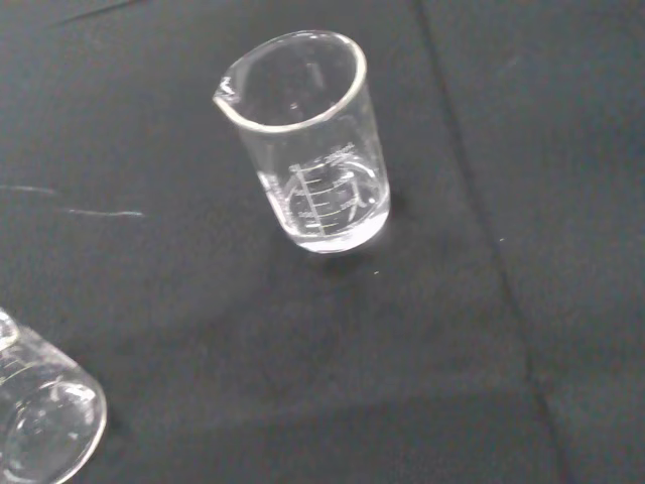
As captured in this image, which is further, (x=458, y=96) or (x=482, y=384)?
(x=458, y=96)

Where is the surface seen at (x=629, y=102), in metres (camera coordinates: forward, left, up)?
(0.362, -0.177, 0.082)

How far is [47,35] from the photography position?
56.8cm

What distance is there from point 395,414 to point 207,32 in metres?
0.363

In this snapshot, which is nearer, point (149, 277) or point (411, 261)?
point (411, 261)

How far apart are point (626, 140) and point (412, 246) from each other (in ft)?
0.439

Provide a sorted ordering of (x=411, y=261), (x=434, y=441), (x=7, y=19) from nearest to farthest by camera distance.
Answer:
(x=434, y=441) < (x=411, y=261) < (x=7, y=19)

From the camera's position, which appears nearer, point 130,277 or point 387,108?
point 130,277

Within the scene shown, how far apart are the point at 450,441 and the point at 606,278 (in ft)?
0.361

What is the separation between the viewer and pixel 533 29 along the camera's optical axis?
0.419m

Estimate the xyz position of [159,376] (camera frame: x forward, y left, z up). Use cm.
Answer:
(32.4, 8.6, -7.0)

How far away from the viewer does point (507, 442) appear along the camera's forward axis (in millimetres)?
264

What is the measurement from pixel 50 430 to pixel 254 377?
4.13 inches

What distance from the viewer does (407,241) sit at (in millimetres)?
338

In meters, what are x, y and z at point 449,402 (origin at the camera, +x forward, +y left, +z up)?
(0.280, -0.057, -0.072)

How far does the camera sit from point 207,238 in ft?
1.228

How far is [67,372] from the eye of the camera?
30.6cm

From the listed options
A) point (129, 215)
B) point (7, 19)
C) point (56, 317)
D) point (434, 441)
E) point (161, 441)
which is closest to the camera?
point (434, 441)

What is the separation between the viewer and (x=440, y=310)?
0.309 metres

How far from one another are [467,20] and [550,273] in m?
0.220

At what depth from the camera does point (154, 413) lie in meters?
0.311

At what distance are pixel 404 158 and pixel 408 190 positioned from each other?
26mm

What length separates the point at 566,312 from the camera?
293mm
